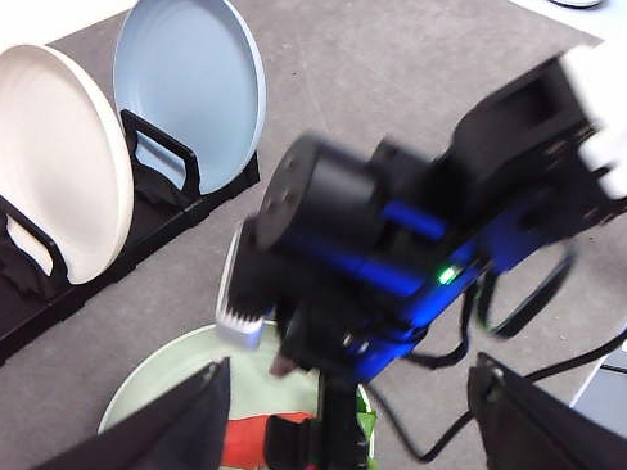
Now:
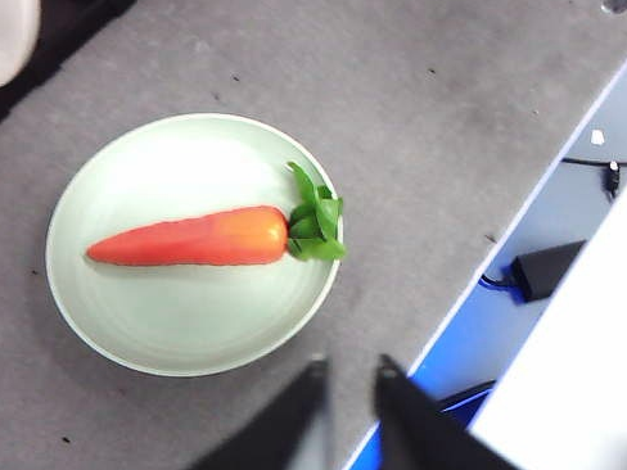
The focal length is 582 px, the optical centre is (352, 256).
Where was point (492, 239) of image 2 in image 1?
hidden
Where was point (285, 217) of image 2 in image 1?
hidden
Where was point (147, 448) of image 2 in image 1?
out of view
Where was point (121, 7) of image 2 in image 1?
[196, 220]
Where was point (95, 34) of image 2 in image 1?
[171, 240]
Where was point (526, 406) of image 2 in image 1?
out of view
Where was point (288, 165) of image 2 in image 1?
hidden
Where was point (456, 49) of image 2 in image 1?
hidden
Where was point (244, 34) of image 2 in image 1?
hidden
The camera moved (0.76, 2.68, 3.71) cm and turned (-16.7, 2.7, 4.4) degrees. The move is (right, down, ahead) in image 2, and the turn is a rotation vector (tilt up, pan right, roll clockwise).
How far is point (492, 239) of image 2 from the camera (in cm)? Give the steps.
In image 1: hidden, so can't triangulate
Depth ~ 43.7 cm
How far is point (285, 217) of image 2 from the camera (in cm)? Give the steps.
In image 1: hidden, so can't triangulate
Depth ~ 43.0 cm
